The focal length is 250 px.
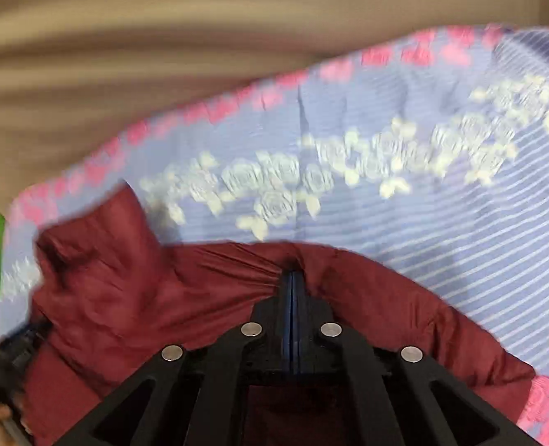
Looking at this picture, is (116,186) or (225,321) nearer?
(225,321)

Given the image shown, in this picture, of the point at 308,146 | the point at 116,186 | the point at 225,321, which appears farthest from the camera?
the point at 116,186

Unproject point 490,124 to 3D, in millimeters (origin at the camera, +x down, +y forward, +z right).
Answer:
(-67, 117, 144)

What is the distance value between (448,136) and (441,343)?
0.413 feet

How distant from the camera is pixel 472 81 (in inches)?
5.20

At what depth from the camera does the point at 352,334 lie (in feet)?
0.243

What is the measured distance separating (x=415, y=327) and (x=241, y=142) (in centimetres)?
16.2

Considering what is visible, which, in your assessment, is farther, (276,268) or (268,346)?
(276,268)

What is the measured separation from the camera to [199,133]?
0.205 metres

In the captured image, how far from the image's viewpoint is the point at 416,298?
9.4 cm

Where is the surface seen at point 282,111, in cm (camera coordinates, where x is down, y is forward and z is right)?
(-8.9, 18.9, 0.5)

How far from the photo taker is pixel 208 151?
0.186 m

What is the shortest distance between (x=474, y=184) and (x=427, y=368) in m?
0.111

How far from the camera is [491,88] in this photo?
0.398 feet

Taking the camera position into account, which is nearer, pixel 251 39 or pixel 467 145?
pixel 467 145

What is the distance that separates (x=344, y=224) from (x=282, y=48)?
17.7 centimetres

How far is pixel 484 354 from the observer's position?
6.9cm

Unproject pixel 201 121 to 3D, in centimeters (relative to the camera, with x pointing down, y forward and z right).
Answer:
(-9.3, 21.7, -6.9)

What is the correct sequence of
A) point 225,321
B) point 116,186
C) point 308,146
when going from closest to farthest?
point 225,321 < point 308,146 < point 116,186

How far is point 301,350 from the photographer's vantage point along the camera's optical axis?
0.073 meters

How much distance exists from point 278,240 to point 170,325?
78mm

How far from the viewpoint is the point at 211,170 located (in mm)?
173

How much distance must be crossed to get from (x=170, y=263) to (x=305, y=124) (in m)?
0.132
